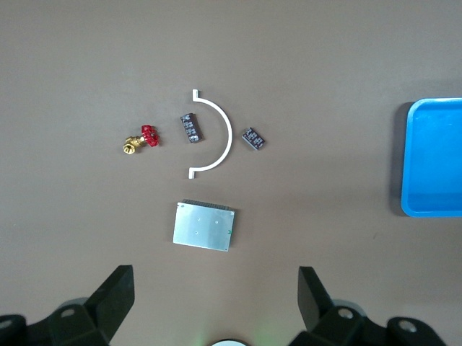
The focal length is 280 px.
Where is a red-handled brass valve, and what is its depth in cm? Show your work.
Location: (149, 137)
Edges: (125, 143), (156, 133)
Apparent size = sqrt((156 - 125)^2 + (143 - 133)^2) = 33 px
Real size: about 7.4 cm
Depth = focal length * real size / apparent size = 280 * 7.4 / 33 = 62.8 cm
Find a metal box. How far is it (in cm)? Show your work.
Location: (203, 223)
Edges: (175, 220), (231, 229)
Apparent size = sqrt((231 - 175)^2 + (229 - 220)^2) = 57 px
Real size: about 13.0 cm
Depth = focal length * real size / apparent size = 280 * 13.0 / 57 = 63.9 cm
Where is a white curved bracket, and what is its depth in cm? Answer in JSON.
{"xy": [196, 99], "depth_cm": 61.4}
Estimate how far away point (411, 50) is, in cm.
60.4
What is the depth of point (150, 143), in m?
0.610
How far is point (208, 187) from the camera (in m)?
0.662
